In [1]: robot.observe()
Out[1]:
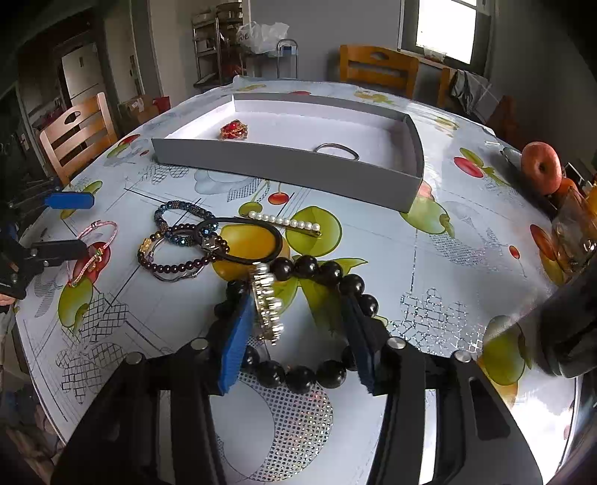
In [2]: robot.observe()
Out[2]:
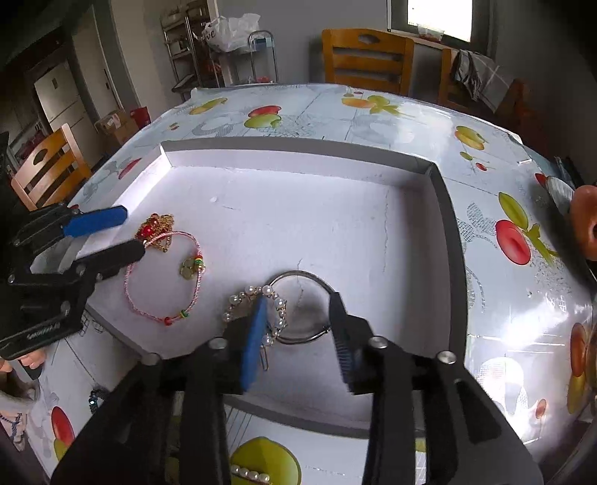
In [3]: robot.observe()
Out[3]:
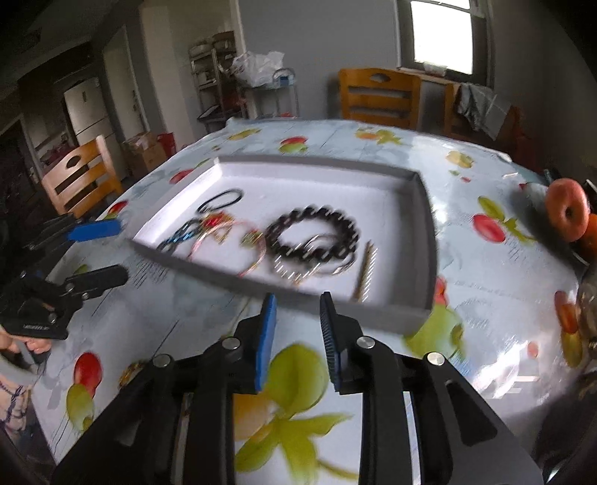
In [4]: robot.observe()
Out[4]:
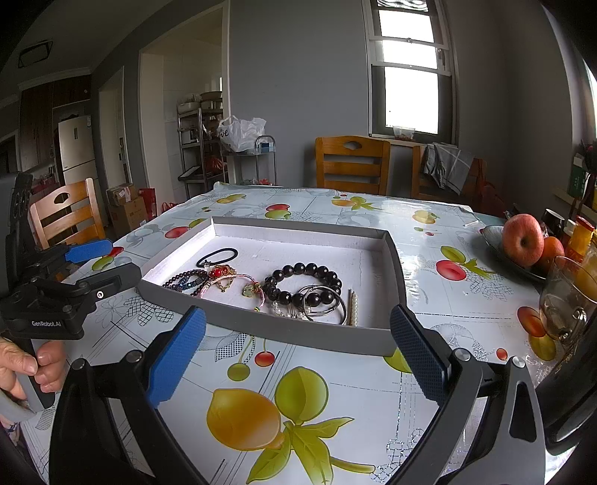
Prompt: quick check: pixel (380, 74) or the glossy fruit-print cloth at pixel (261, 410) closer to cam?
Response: The glossy fruit-print cloth at pixel (261, 410)

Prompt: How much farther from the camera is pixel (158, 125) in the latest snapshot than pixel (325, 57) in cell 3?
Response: 94 centimetres

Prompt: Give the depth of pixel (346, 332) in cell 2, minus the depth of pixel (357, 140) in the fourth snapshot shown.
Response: -106 centimetres

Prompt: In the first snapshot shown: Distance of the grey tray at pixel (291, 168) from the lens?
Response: 19 centimetres

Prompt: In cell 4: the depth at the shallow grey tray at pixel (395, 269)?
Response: 25 centimetres

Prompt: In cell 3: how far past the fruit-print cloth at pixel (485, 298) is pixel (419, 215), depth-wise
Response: 6 centimetres

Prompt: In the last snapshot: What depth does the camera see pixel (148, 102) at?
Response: 165 centimetres

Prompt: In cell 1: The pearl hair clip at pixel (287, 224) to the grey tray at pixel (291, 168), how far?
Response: 6 centimetres

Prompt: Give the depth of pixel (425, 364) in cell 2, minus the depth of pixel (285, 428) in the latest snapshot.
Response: -6 centimetres

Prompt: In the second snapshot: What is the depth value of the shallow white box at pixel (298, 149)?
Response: 19 centimetres

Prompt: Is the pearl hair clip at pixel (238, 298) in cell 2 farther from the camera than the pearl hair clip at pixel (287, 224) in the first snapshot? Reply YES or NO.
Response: NO

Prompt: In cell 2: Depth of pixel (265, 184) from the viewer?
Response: 21 centimetres

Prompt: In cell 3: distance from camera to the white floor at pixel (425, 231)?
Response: 18 centimetres

